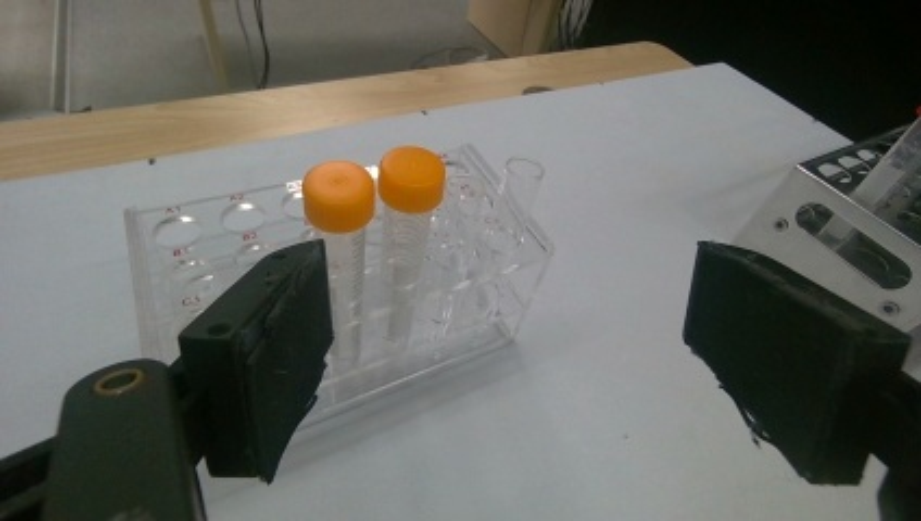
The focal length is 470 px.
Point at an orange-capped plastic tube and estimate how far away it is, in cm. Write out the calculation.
Pixel: (337, 187)
Edges: (338, 161), (338, 231)
Size in the image = 231 - 161 = 70 px
Actual size ≈ 2.1 cm
Depth = focal length × actual size / size in the image = 470 × 2.1 / 70 = 14.1 cm
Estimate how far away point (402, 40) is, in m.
2.02
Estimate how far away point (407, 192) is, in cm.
14.3
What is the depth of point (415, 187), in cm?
14.3
